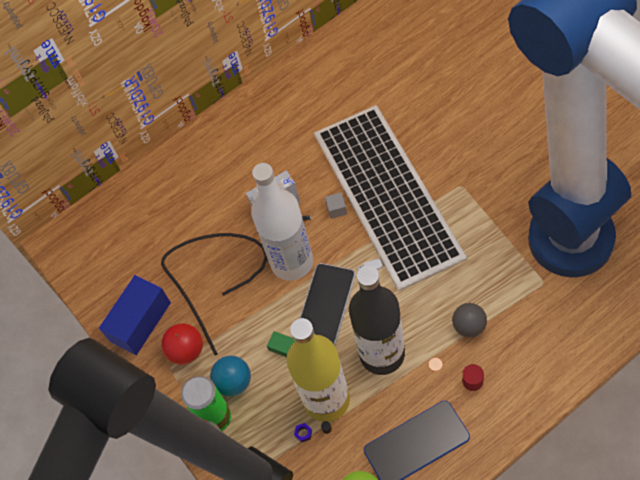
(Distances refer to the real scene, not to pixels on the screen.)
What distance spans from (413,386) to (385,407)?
5.7cm

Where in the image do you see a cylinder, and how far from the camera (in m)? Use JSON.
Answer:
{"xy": [473, 377], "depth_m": 1.582}

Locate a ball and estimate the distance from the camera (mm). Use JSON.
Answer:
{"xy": [469, 320], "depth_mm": 1602}

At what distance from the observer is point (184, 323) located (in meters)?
1.670

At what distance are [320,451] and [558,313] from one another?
0.451 metres

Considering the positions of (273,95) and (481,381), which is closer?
(481,381)

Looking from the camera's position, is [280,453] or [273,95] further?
[273,95]

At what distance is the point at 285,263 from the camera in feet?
5.499

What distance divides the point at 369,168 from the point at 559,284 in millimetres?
394

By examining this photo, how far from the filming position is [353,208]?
5.846 feet

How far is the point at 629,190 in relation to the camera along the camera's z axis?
1556mm

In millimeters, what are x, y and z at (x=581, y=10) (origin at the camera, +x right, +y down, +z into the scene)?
(315, -277, 1208)

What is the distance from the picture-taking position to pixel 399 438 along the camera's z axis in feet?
5.170

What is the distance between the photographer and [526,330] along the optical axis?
5.386 ft

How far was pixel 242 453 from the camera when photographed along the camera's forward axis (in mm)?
1219

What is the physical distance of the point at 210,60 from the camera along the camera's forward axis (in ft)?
6.019

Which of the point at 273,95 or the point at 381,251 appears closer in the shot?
the point at 381,251

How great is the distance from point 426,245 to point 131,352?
1.755 feet

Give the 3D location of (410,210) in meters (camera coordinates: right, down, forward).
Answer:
(0.158, -0.052, 1.753)
